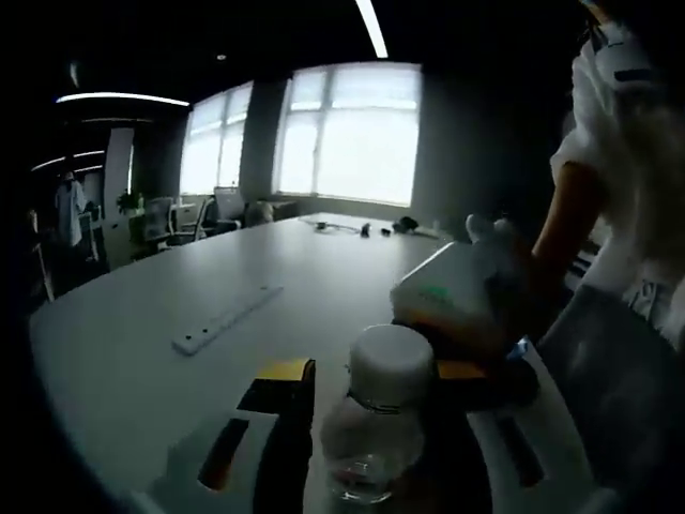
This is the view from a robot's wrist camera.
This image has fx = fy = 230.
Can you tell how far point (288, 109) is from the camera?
7.8 ft
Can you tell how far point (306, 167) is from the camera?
8.4 ft
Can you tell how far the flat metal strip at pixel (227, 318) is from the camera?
1.2 ft
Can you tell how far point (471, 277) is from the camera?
0.4 ft
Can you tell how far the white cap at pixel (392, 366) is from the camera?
0.2 ft
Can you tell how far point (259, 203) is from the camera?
6.9 ft
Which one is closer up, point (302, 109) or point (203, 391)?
point (203, 391)
